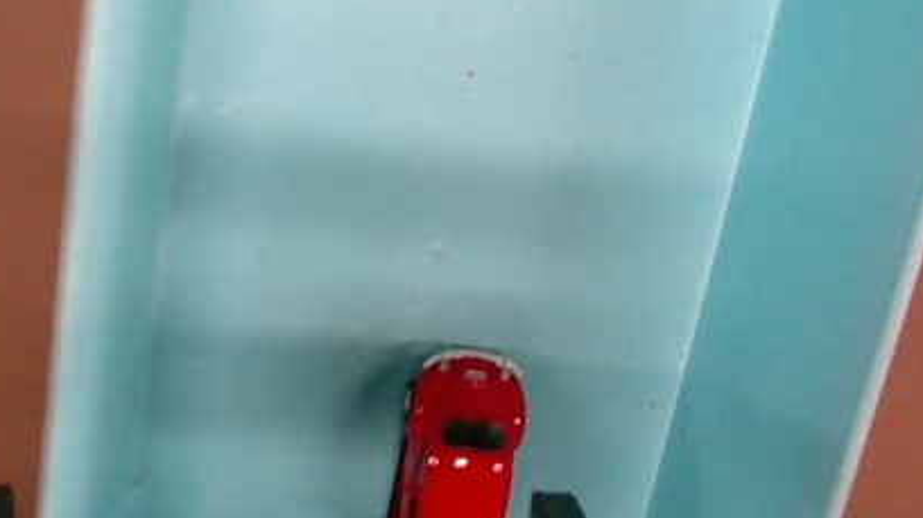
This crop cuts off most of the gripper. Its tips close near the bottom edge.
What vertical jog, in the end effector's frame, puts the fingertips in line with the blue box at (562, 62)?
up 9.0 cm

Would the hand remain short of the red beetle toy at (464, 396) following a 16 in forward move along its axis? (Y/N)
N

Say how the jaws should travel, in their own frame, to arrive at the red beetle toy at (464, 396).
right 6.0 cm; down 3.6 cm; forward 16.4 cm

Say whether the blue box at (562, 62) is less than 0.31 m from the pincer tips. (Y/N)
Y

